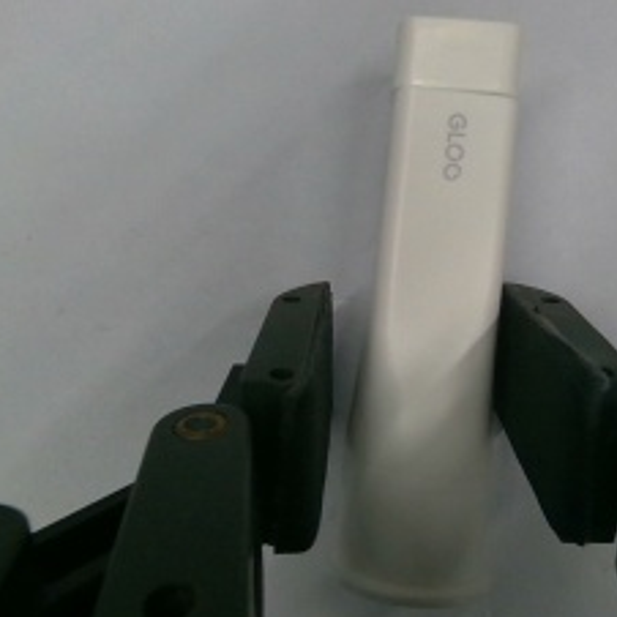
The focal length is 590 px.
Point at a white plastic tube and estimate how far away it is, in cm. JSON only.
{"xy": [413, 563], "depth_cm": 8.3}
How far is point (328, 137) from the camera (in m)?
0.111
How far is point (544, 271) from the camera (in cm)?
10.8
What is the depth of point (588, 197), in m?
0.108
